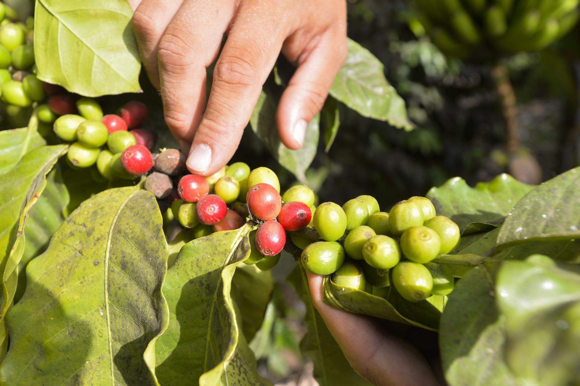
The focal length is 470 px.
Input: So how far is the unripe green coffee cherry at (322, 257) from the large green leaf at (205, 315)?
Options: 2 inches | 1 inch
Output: 2 inches
